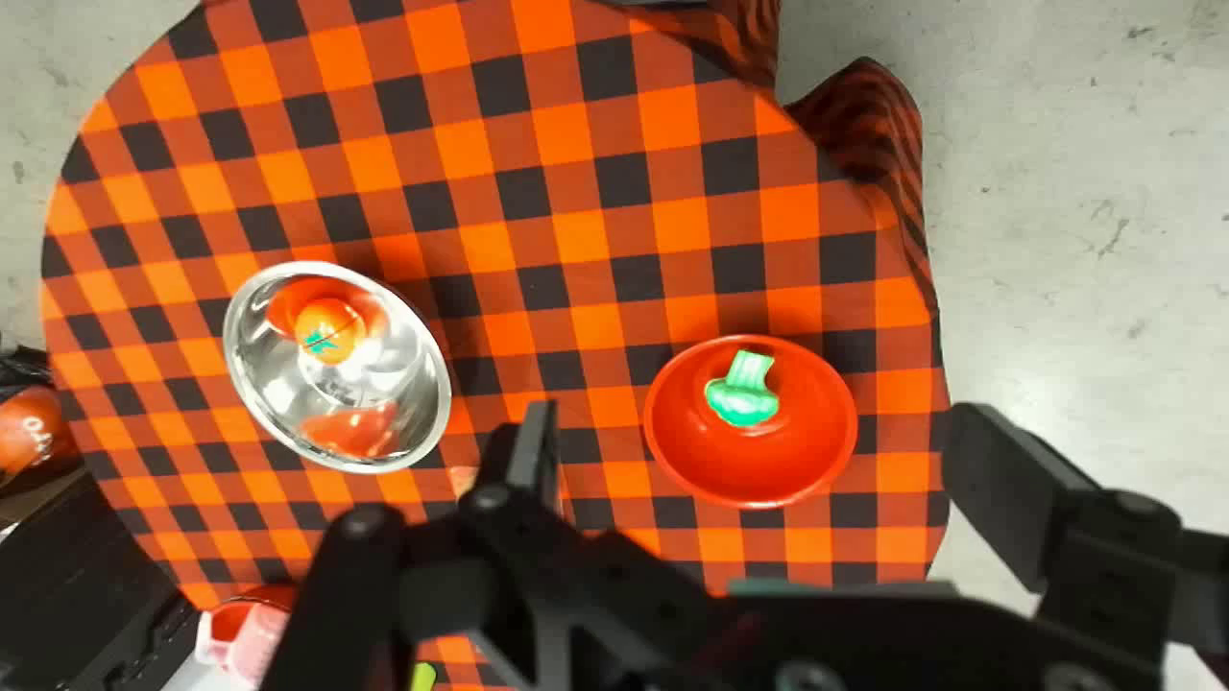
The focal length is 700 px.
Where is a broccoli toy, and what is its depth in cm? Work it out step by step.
Pixel: (742, 389)
Edge pixels: (721, 419), (770, 368)
Apparent size = √((770 - 721)² + (419 - 368)²) = 71 px
Real size ≈ 5.6 cm
Distance = focal length · real size / apparent size = 700 · 5.6 / 71 = 55.2 cm
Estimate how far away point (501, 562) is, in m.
0.105
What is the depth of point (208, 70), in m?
0.557
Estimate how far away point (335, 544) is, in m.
0.102
